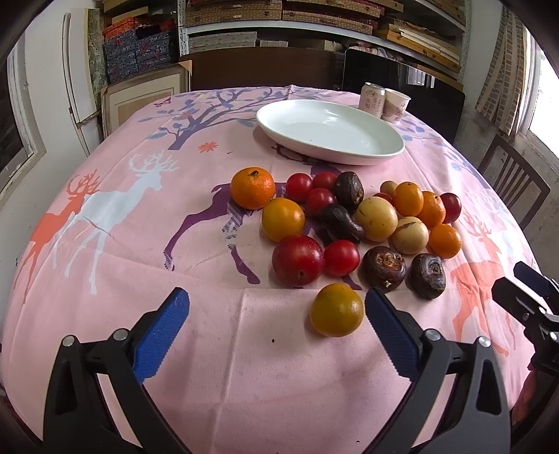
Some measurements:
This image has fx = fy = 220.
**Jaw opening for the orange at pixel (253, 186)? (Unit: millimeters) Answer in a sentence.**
The span of the orange at pixel (253, 186) from edge to edge is 44mm.

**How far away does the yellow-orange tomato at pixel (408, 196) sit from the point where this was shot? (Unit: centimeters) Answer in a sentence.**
The estimated depth of the yellow-orange tomato at pixel (408, 196) from the camera is 18.6cm.

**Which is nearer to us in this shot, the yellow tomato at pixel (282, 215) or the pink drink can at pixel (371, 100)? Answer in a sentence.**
Of the yellow tomato at pixel (282, 215) and the pink drink can at pixel (371, 100), the lower depth value goes to the yellow tomato.

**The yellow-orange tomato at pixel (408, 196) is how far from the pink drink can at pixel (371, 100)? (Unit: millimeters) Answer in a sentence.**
The 3D distance between the pink drink can at pixel (371, 100) and the yellow-orange tomato at pixel (408, 196) comes to 380mm.

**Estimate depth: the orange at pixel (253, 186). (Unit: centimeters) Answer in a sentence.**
Looking through the camera, the orange at pixel (253, 186) is about 19.7cm away.

